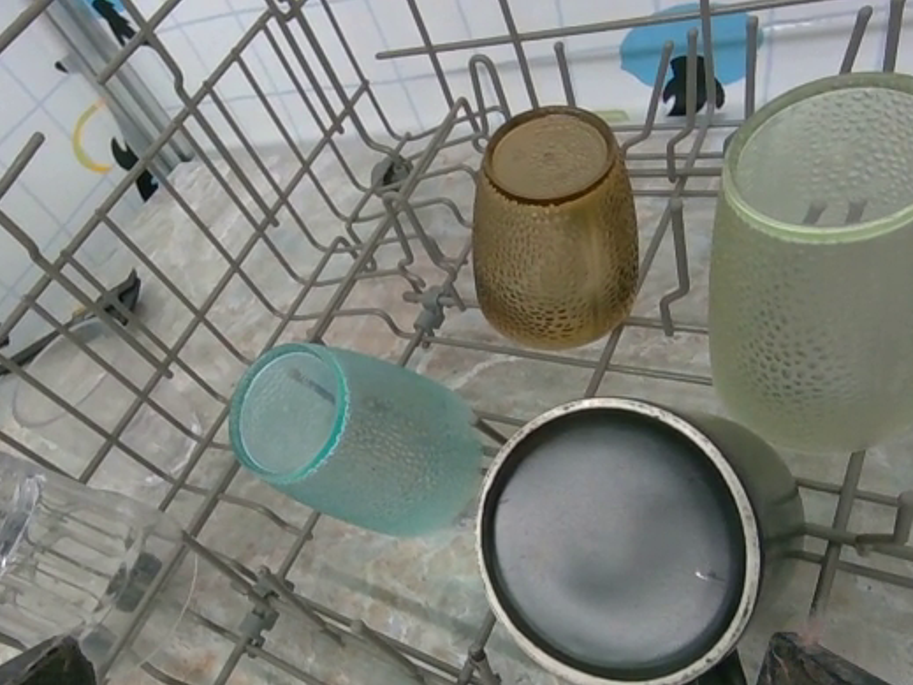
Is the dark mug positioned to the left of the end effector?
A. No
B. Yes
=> A. No
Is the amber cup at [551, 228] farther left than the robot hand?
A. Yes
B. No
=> B. No
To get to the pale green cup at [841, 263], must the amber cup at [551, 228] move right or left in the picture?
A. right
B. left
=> A. right
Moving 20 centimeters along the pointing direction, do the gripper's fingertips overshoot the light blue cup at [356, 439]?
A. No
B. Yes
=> B. Yes
